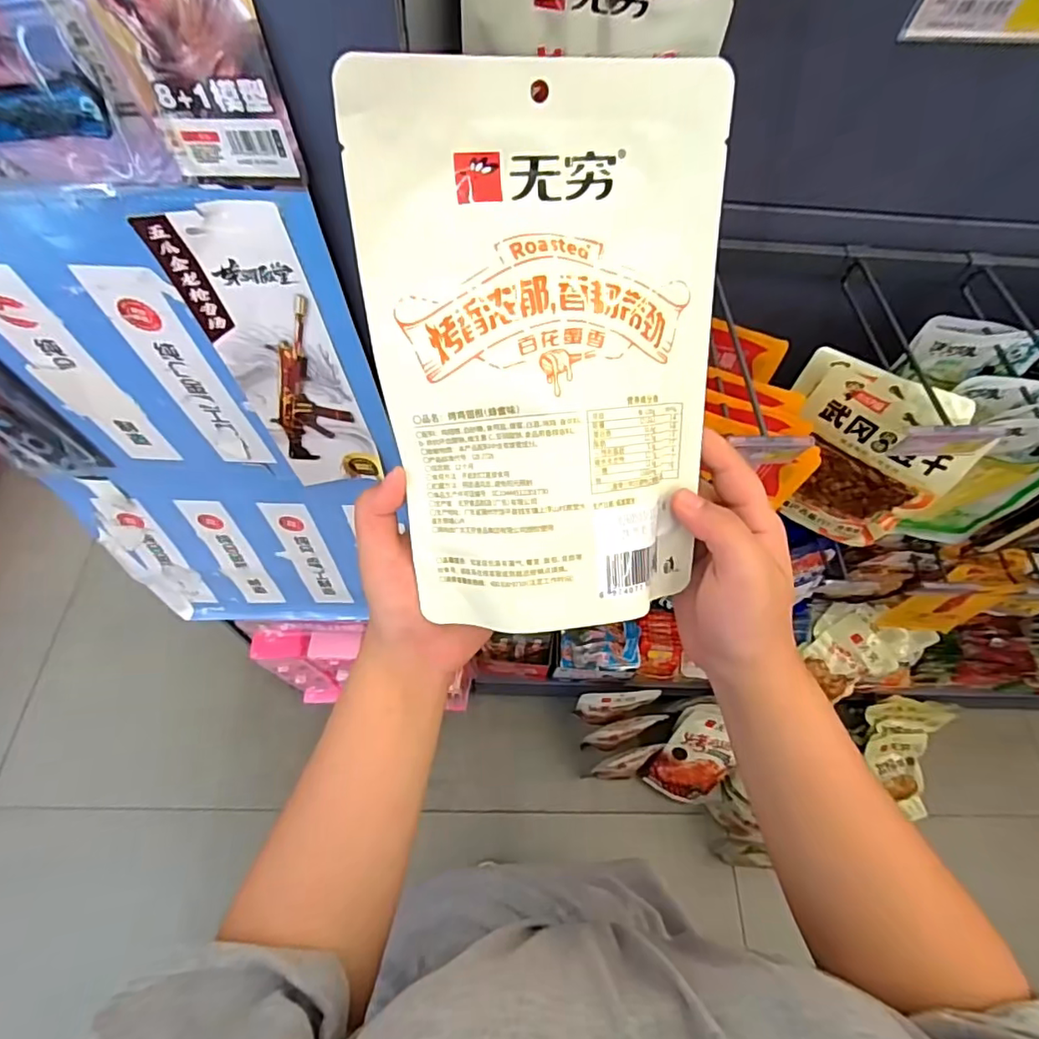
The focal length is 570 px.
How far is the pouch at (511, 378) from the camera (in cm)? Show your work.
Opposite edges: (533, 56), (533, 633)
Real span: about 27.2 cm
Span in the image = 633 - 56 = 577 px
Depth = focal length * real span / span in the image = 570 * 27.2 / 577 = 26.9 cm
